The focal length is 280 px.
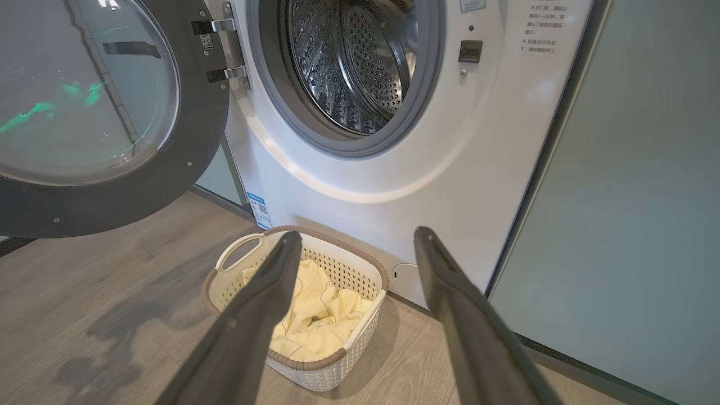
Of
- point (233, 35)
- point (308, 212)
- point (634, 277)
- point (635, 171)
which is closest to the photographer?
point (635, 171)

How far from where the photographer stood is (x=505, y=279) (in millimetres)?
400

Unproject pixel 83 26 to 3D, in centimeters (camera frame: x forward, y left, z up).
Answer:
(34.7, 37.1, 23.7)

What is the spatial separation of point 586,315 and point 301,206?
1.678 feet

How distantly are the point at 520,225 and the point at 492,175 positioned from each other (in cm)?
7.5

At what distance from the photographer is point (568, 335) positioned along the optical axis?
0.39m

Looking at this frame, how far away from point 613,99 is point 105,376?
844mm

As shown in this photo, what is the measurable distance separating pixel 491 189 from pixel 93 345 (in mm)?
794

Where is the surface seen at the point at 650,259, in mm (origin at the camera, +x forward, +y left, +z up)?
(280, -311, -61)

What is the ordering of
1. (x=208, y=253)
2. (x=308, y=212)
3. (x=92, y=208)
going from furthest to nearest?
(x=208, y=253) → (x=308, y=212) → (x=92, y=208)

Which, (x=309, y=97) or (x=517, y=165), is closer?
(x=517, y=165)

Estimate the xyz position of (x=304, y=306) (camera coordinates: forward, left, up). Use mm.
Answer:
(522, 102, -199)

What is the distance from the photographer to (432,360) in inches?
19.45

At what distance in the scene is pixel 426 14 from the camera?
0.964ft

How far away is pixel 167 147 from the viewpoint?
0.44 meters

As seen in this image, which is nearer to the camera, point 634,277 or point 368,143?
point 634,277

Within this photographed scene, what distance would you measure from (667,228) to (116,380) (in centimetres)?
83.2

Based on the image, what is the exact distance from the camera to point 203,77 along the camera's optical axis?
0.44 metres

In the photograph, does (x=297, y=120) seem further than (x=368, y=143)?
Yes

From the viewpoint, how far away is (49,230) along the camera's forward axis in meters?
0.37

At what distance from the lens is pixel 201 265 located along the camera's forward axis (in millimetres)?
711

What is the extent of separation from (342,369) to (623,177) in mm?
405

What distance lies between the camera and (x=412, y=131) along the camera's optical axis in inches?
14.94
